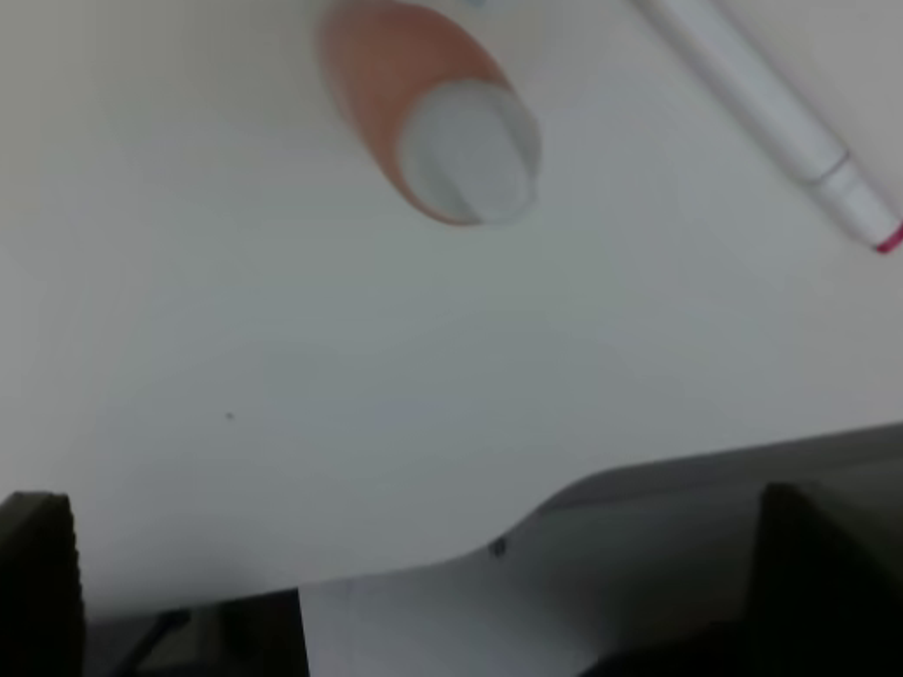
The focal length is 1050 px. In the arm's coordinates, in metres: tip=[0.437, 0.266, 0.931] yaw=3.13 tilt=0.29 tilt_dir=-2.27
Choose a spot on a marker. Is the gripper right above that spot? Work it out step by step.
Marker: at (733, 56)
Spot straight below the gripper: (282, 275)
Error right in the image ≈ 0.117 m
Error up in the image ≈ 0.055 m
Image right, in the arm's axes = (cos(yaw), sin(yaw)) = (cos(3.13), sin(3.13)) = (-1.000, 0.012)
Image up, in the arm's axes = (-sin(yaw), cos(yaw)) = (-0.012, -1.000)
Move = error right · image right + error up · image up = 0.117 · (-1.000, 0.012) + 0.055 · (-0.012, -1.000) = (-0.118, -0.054) m
Target = tip + move = (0.437, 0.266) + (-0.118, -0.054) = (0.319, 0.212) m
Length of the move = √((-0.118)² + (-0.054)²) = 0.130 m
Lined up (within 0.02 m)? 0.130 ≥ 0.02, so no
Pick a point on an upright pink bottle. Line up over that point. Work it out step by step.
Upright pink bottle: at (436, 129)
Spot straight below the gripper: (282, 275)
Error right in the image ≈ 0.039 m
Error up in the image ≈ 0.038 m
Image right, in the arm's axes = (cos(yaw), sin(yaw)) = (cos(3.13), sin(3.13)) = (-1.000, 0.012)
Image up, in the arm's axes = (-sin(yaw), cos(yaw)) = (-0.012, -1.000)
Move = error right · image right + error up · image up = 0.039 · (-1.000, 0.012) + 0.038 · (-0.012, -1.000) = (-0.039, -0.038) m
Target = tip + move = (0.437, 0.266) + (-0.039, -0.038) = (0.398, 0.228) m
Length of the move = √((-0.039)² + (-0.038)²) = 0.054 m
Already lined up (within 0.02 m)? 0.054 ≥ 0.02, so no
